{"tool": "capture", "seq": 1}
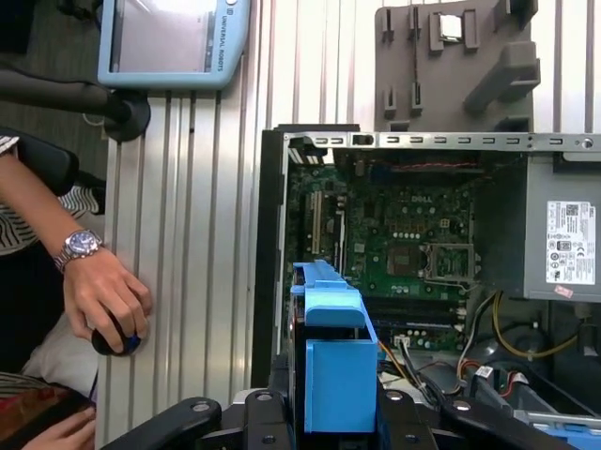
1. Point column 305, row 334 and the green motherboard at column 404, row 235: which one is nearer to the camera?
Point column 305, row 334 sits closer.
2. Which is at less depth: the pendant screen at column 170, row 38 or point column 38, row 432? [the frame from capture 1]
The pendant screen at column 170, row 38 is in front.
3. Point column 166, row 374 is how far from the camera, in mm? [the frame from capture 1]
I'd say 565 millimeters.
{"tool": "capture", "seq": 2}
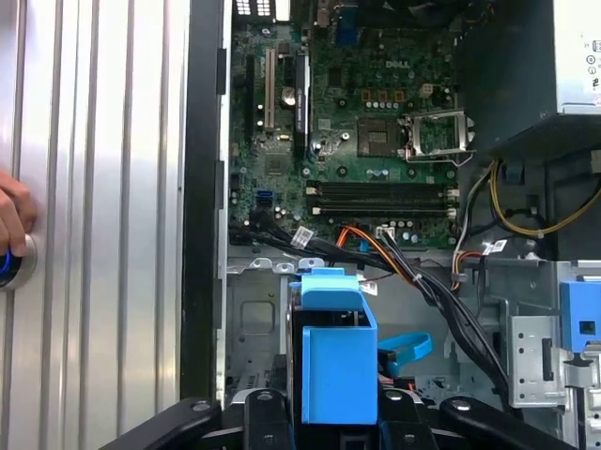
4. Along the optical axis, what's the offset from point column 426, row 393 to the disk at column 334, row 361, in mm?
-273 millimeters.
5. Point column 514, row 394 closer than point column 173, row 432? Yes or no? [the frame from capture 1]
No
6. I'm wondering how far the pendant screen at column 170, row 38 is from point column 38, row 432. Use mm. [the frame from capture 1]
822 millimeters or so.
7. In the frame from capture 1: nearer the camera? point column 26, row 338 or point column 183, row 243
Point column 183, row 243 is nearer the lens.
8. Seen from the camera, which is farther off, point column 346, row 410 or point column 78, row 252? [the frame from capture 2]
Point column 78, row 252.
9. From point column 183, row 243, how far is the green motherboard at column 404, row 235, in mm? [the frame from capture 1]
Somewhere around 325 millimeters.
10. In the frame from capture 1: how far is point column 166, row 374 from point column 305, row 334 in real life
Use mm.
That's roughly 530 millimeters.
